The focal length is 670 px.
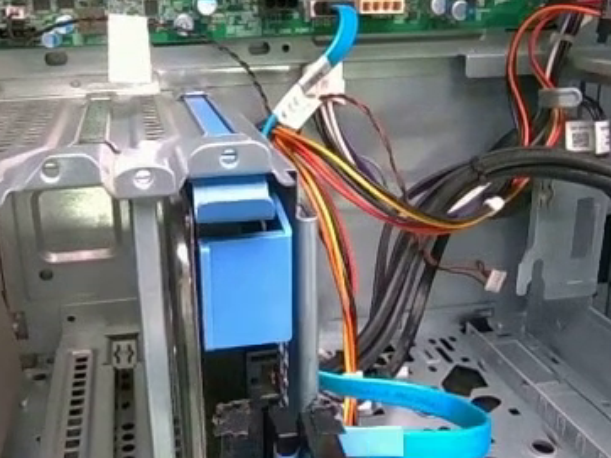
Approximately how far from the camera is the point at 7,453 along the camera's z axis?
0.239 m

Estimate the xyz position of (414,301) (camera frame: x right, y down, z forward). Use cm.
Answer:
(5.3, 3.5, 34.0)

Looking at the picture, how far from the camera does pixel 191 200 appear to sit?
0.469 feet

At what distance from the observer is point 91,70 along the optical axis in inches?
10.61

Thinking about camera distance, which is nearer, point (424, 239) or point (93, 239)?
point (424, 239)

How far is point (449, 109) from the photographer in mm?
326

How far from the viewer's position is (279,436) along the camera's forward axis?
0.154 metres

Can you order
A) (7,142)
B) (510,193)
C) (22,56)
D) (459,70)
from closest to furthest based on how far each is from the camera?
(7,142) → (22,56) → (510,193) → (459,70)

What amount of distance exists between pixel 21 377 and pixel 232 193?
0.204 m

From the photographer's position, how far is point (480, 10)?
0.299m

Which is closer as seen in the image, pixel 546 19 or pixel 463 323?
pixel 546 19

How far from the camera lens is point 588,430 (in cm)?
28.7

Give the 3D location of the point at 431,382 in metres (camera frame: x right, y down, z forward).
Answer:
(0.057, 0.071, 0.320)

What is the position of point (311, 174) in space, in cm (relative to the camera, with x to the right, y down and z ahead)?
(0.2, -2.0, 24.9)

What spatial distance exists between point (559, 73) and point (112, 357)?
23.4 cm

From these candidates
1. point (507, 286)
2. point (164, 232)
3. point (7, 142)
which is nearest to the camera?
point (164, 232)

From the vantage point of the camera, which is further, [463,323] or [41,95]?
[463,323]

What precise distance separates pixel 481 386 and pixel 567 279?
6.2 centimetres

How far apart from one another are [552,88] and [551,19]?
3.8 cm

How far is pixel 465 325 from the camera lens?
36.4 centimetres

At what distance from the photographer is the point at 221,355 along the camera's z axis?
0.161m

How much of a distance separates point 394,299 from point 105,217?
0.134 meters

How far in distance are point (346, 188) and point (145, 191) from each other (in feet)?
0.418
